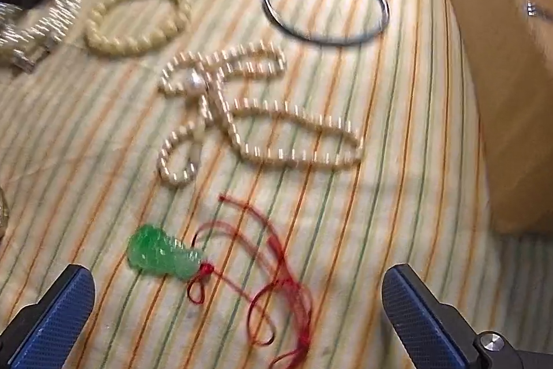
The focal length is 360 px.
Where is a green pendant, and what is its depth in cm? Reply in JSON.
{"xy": [162, 253], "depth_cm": 12.7}
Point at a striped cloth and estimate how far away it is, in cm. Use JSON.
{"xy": [108, 140], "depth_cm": 14.8}
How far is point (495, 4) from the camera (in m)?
0.11
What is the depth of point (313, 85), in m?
0.15
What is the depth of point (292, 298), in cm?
11.9
